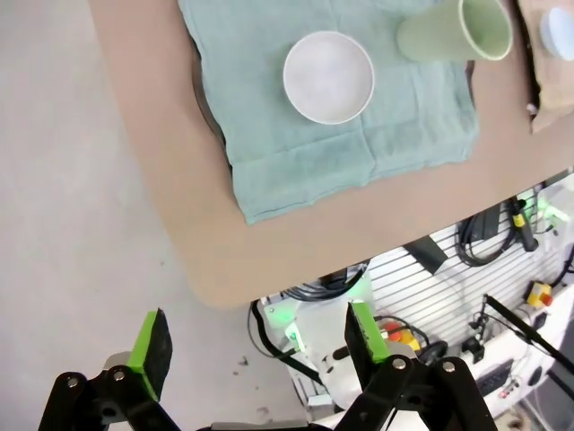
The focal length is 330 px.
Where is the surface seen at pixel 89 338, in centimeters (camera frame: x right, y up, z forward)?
(-100.1, -60.6, 143.3)

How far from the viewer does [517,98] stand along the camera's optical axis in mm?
474

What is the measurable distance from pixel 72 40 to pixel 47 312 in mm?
1316

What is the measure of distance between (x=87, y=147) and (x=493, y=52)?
1372 mm

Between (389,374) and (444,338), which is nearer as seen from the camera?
(389,374)

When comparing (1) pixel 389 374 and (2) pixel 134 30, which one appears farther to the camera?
(2) pixel 134 30

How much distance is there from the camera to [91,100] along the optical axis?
1106 millimetres

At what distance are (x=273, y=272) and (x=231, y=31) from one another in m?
0.350

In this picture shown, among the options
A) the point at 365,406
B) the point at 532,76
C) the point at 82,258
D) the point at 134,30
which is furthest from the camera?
the point at 82,258

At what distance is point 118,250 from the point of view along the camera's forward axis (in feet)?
4.355

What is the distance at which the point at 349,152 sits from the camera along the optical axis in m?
0.442

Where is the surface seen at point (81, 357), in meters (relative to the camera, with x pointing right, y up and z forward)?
(-1.101, -0.748, 1.461)

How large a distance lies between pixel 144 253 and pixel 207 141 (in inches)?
43.08

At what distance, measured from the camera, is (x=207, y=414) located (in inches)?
69.43

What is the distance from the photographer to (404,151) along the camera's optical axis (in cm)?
44.2

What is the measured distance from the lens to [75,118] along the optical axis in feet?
3.652

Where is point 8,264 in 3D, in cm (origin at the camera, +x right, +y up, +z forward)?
(-137.0, -21.1, 122.5)

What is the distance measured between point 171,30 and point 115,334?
60.57 inches

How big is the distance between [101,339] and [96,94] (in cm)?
119.5

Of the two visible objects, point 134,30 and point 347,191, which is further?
point 347,191

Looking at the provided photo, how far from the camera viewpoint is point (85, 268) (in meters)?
1.321

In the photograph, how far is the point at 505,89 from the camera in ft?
1.518

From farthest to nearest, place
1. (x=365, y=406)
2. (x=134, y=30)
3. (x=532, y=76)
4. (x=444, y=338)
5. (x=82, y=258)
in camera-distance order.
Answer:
1. (x=82, y=258)
2. (x=444, y=338)
3. (x=532, y=76)
4. (x=134, y=30)
5. (x=365, y=406)
